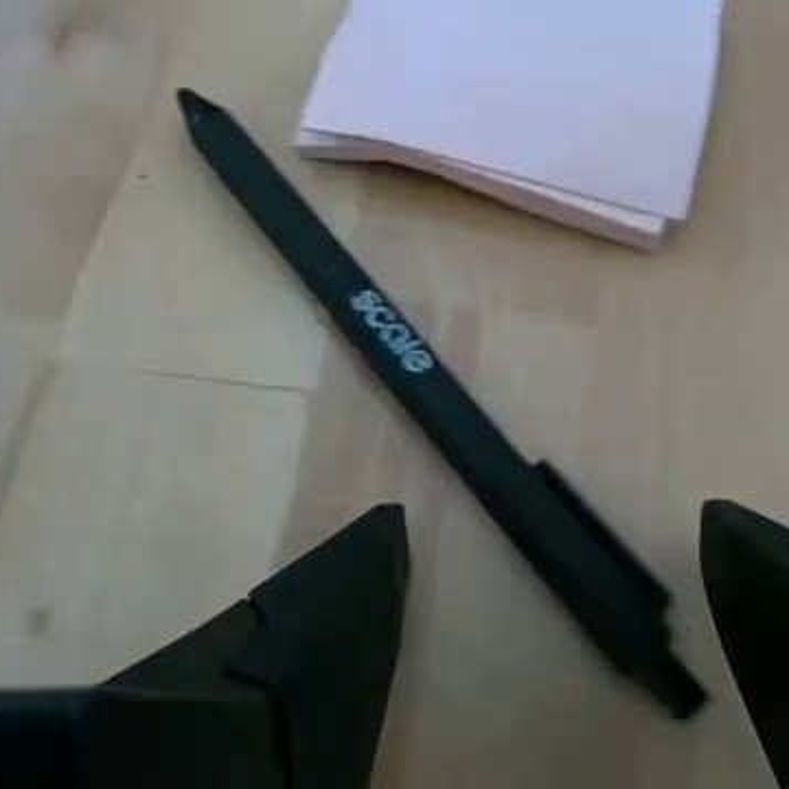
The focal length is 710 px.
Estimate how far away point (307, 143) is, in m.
0.125
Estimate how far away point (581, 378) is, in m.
0.116
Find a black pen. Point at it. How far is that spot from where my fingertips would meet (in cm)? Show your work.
Where the fingertips would meet: pixel (547, 527), depth ≈ 11.0 cm
Black pen: pixel (432, 395), depth ≈ 10.8 cm
Forward = object depth − fingertip depth = 10.8 − 11.0 = -0.2 cm
Right of the fingertips ≈ -1.7 cm
Down from the fingertips ≈ -2.0 cm
Total distance = √(forward² + right² + down²) = √((-0.2)² + (-1.7)² + (-2.0)²) = 2.6 cm
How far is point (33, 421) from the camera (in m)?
0.108
